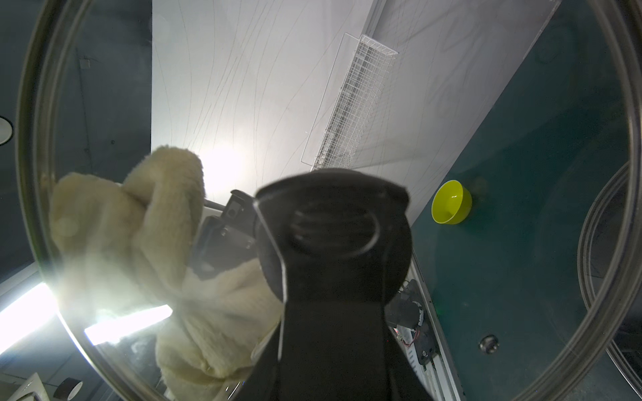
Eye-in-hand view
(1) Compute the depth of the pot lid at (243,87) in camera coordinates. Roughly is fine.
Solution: Roughly 65 centimeters from the viewpoint.
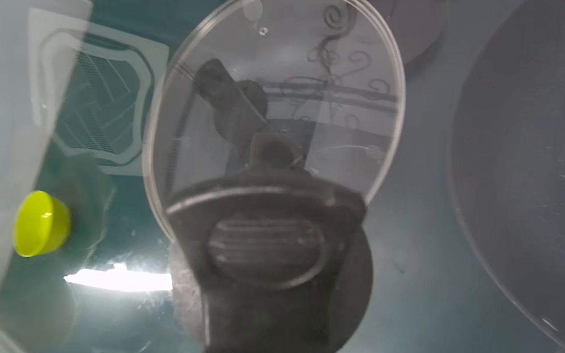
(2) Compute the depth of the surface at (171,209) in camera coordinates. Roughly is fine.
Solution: Roughly 6 centimeters from the viewpoint.
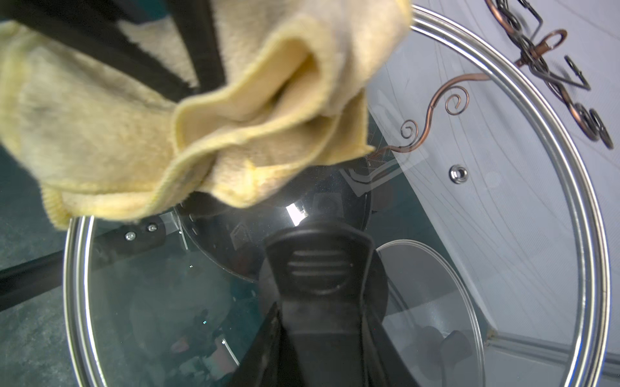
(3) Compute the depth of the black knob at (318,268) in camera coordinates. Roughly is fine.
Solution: Roughly 8 centimeters from the viewpoint.
